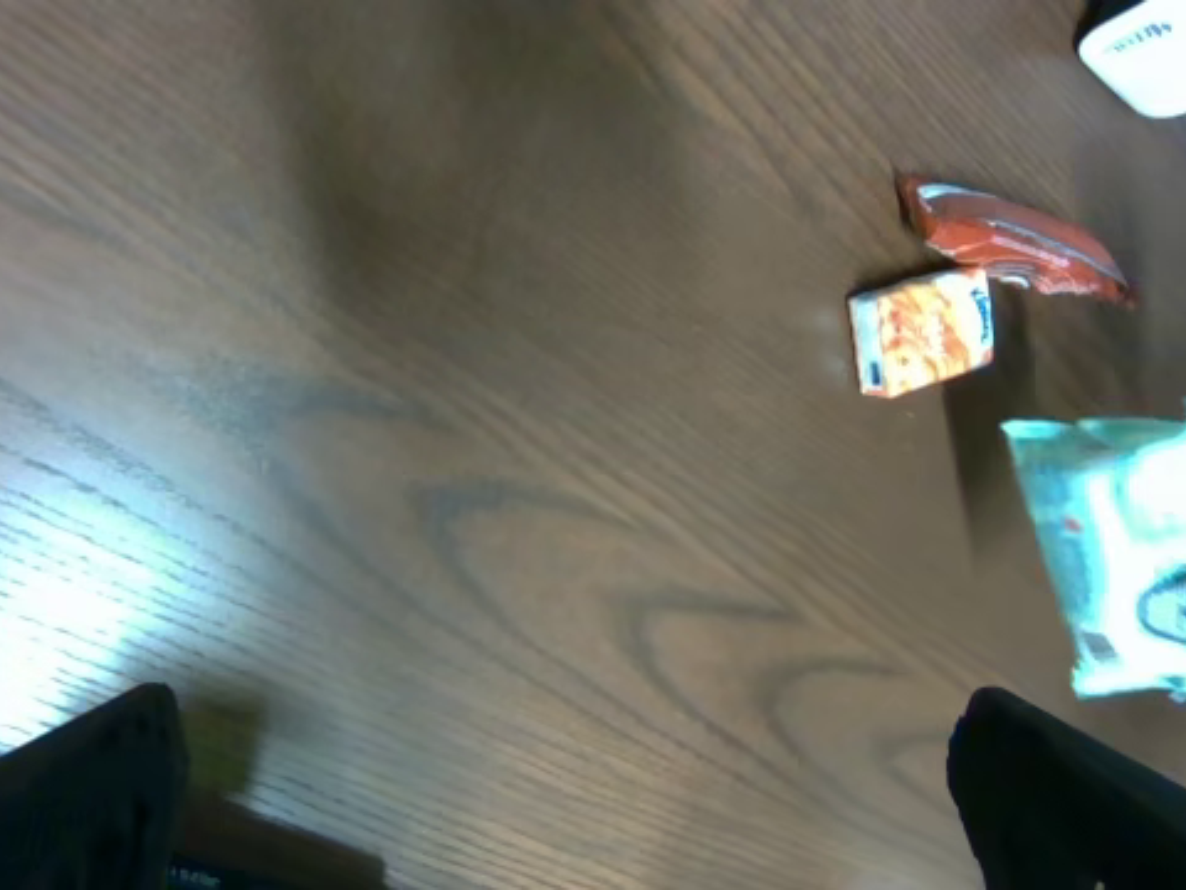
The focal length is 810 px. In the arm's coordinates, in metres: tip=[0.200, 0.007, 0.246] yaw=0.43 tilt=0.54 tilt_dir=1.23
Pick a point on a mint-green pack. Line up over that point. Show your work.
Mint-green pack: at (1130, 493)
Where the gripper would land: (323, 480)
Error right in the image ≈ 0.296 m
Error up in the image ≈ 0.001 m
Image right, in the arm's axes = (cos(yaw), sin(yaw)) = (cos(0.43), sin(0.43)) = (0.909, 0.417)
Image up, in the arm's axes = (-sin(yaw), cos(yaw)) = (-0.417, 0.909)
Move = error right * image right + error up * image up = 0.296 * (0.909, 0.417) + 0.001 * (-0.417, 0.909) = (0.269, 0.124) m
New position = tip + move = (0.200, 0.007) + (0.269, 0.124) = (0.469, 0.131) m
Distance to move = sqrt(0.269^2 + 0.124^2) = 0.296 m
Lined up already (within 0.02 m)? 0.296 >= 0.02, so no
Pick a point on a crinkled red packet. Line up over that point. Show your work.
Crinkled red packet: at (996, 236)
Where the gripper would land: (323, 480)
Error right in the image ≈ 0.333 m
Error up in the image ≈ 0.121 m
Image right, in the arm's axes = (cos(yaw), sin(yaw)) = (cos(0.43), sin(0.43)) = (0.909, 0.417)
Image up, in the arm's axes = (-sin(yaw), cos(yaw)) = (-0.417, 0.909)
Move = error right * image right + error up * image up = 0.333 * (0.909, 0.417) + 0.121 * (-0.417, 0.909) = (0.252, 0.249) m
New position = tip + move = (0.200, 0.007) + (0.252, 0.249) = (0.452, 0.256) m
Distance to move = sqrt(0.252^2 + 0.249^2) = 0.354 m
Lined up already (within 0.02 m)? 0.354 >= 0.02, so no
